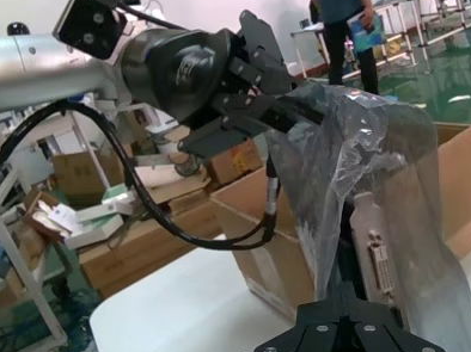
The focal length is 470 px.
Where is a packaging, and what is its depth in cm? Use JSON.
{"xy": [240, 160], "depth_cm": 216.8}
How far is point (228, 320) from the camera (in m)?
0.662
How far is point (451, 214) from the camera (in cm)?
60.4
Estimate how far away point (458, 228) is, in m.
0.615
